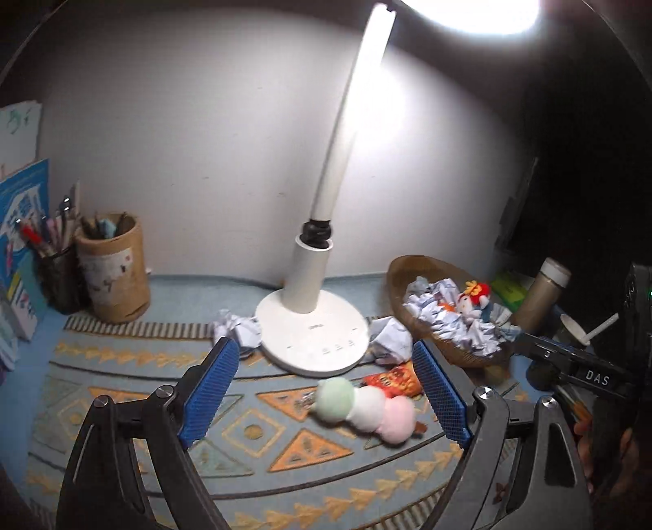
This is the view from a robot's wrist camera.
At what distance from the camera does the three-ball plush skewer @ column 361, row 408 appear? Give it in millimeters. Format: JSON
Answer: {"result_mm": 225}
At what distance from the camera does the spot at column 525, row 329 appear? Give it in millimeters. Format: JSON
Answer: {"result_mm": 362}
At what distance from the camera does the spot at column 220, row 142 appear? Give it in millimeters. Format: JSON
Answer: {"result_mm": 265}
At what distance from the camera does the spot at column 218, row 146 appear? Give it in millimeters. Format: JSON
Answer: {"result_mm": 266}
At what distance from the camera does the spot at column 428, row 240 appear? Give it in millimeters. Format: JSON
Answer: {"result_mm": 465}
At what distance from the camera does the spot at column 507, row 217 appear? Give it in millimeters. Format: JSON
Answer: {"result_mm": 386}
